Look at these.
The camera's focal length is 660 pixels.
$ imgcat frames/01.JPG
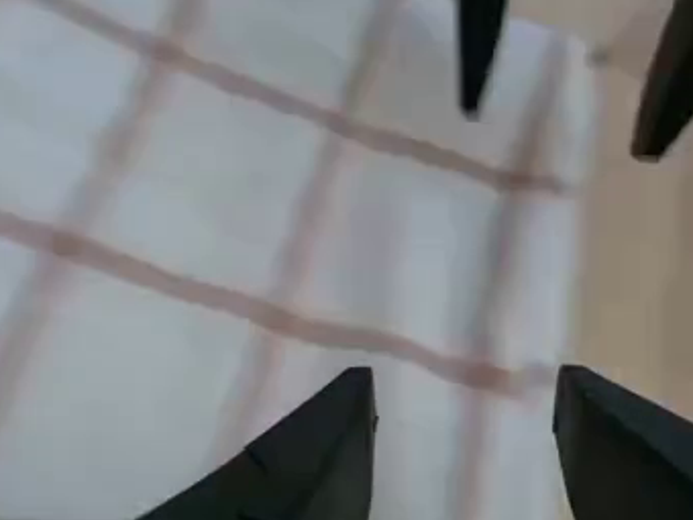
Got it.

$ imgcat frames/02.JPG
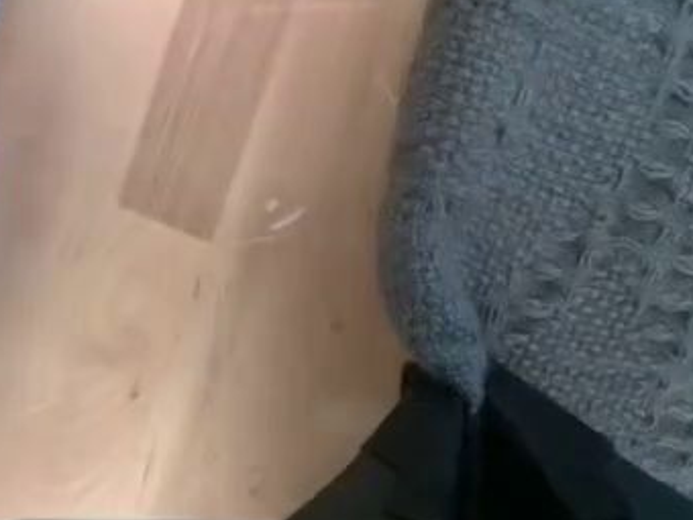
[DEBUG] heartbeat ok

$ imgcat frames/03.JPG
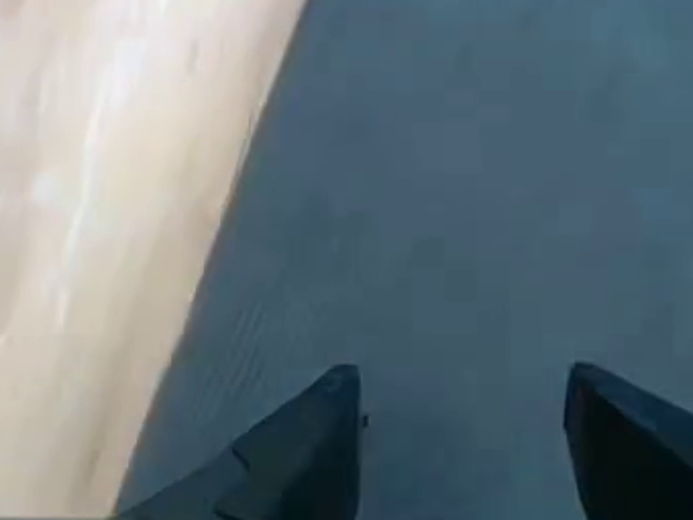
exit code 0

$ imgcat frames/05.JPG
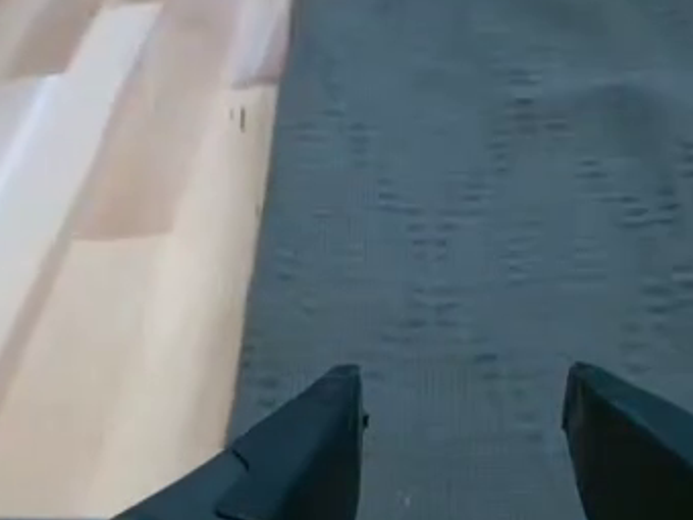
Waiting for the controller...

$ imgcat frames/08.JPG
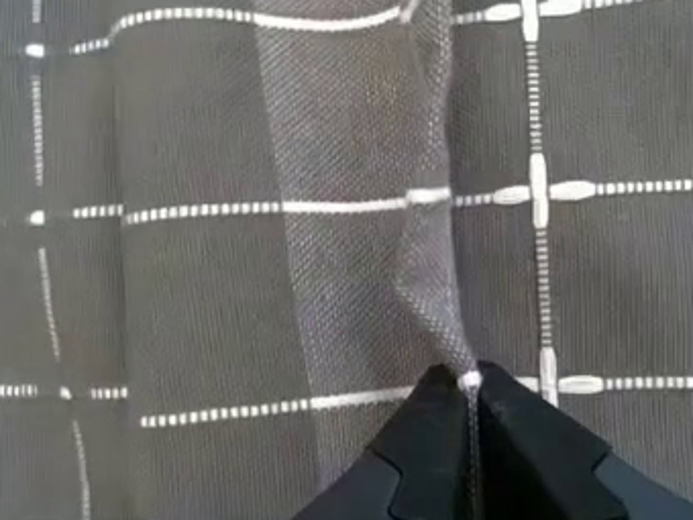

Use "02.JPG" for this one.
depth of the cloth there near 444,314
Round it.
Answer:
9 cm
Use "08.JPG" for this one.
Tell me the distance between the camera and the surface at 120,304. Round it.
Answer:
13 cm
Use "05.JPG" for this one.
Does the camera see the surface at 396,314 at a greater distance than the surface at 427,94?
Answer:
no
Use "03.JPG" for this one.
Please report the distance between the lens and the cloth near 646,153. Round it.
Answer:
16 cm
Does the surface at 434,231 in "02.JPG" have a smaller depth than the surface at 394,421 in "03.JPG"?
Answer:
yes
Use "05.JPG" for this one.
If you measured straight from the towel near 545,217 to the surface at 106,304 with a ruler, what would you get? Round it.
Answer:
16 cm
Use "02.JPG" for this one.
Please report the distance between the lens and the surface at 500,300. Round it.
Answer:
10 cm
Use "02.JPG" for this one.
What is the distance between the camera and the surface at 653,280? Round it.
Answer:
10 cm
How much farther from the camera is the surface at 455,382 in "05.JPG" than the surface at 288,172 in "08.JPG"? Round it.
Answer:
8 cm
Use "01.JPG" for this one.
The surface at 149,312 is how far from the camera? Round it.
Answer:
18 cm
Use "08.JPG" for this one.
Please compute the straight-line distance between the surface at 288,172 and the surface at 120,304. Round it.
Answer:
4 cm
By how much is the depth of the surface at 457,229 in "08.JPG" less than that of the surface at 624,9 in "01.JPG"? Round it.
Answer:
15 cm
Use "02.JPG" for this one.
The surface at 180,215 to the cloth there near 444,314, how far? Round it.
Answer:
4 cm
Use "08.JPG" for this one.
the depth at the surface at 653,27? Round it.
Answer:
11 cm
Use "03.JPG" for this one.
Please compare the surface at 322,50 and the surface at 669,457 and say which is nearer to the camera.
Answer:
the surface at 669,457
